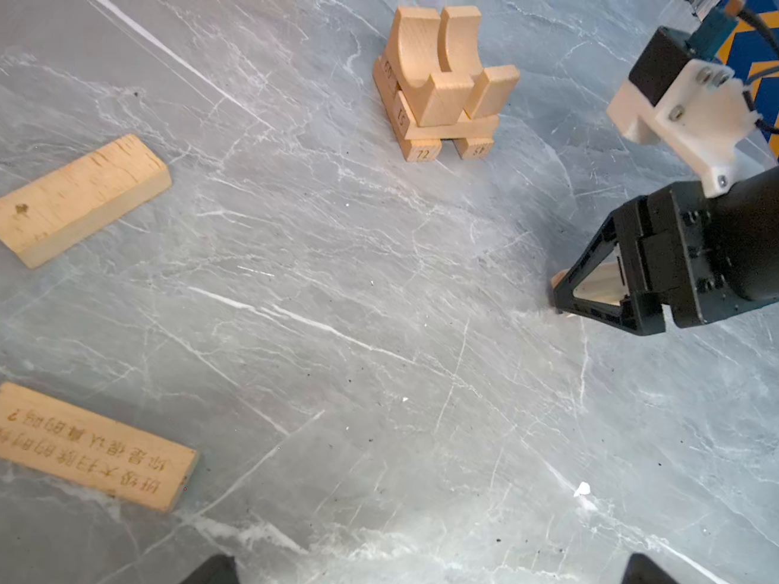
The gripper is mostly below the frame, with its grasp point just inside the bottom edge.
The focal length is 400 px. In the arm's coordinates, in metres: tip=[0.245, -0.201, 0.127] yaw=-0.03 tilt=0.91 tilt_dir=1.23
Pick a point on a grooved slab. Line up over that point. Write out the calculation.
Grooved slab: pixel (50, 214)
Going straight down, the gripper lands at: (338, 551)
Offset right in the image: about -0.144 m
Offset up in the image: about 0.135 m
Image right, in the arm's axes = (cos(yaw), sin(yaw)) = (cos(-0.03), sin(-0.03)) = (1.000, -0.030)
Image up, in the arm's axes = (-sin(yaw), cos(yaw)) = (0.030, 1.000)
Move = offset right * image right + offset up * image up = -0.144 * (1.000, -0.030) + 0.135 * (0.030, 1.000) = (-0.140, 0.139) m
New position = tip + move = (0.245, -0.201) + (-0.140, 0.139) = (0.105, -0.062) m
Length of the move = sqrt((-0.140)^2 + 0.139^2) = 0.197 m
Lined up before moving (within 0.02 m)? 0.197 >= 0.02, so no
